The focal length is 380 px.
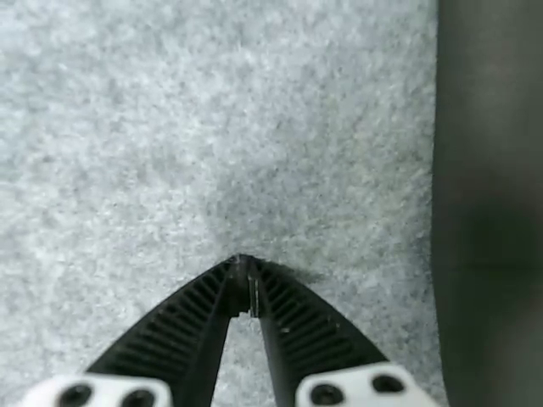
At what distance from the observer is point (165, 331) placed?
9.1 cm

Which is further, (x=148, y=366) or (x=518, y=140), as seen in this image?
(x=518, y=140)

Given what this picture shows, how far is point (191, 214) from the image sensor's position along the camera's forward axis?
0.115 metres

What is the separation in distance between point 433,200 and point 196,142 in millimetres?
71

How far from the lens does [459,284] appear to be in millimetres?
117

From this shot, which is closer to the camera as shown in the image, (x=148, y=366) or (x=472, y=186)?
(x=148, y=366)

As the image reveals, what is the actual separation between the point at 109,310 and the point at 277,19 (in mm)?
99

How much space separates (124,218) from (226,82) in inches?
1.95

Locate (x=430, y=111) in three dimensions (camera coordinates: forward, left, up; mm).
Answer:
(107, -47, 24)

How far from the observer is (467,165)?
0.362ft

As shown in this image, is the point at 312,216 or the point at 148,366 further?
the point at 312,216

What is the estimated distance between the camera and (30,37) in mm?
102

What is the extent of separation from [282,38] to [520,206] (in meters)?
0.083

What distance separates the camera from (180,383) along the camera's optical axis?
0.256ft

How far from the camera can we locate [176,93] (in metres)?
0.106

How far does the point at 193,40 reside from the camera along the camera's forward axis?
0.102 m

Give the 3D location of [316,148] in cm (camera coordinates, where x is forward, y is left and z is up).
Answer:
(11.0, -1.5, 1.5)

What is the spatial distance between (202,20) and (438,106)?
0.067 m

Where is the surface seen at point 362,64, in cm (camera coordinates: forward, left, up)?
(10.4, -2.7, 3.7)

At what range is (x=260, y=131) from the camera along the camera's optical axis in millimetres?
108
